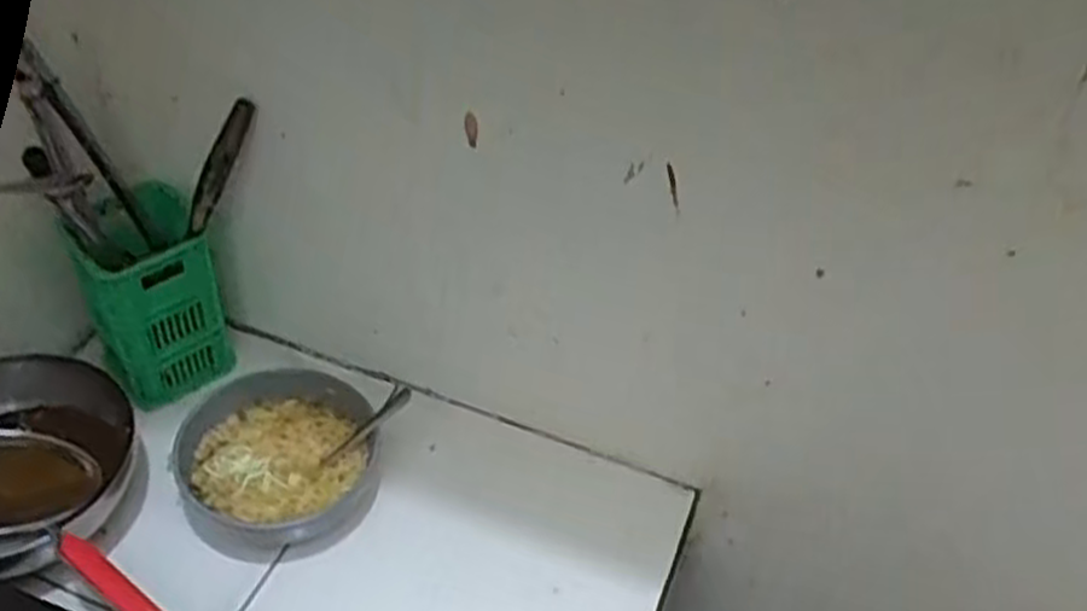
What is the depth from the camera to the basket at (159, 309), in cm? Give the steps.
Opposite edges: (109, 196), (181, 398)
Actual span parallel to the image plane: about 18.4 cm
Span in pixels = sqrt((181 - 109)^2 + (398 - 196)^2) = 214 px
Focal length: about 950 px
Depth = focal length * actual span / span in pixels = 950 * 18.4 / 214 = 81.7 cm
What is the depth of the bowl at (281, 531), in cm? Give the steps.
Opposite edges: (170, 463), (378, 465)
Actual span parallel to the image plane: about 17.0 cm
Span in pixels = sqrt((378 - 170)^2 + (465 - 463)^2) = 208 px
Depth = focal length * actual span / span in pixels = 950 * 17.0 / 208 = 77.6 cm
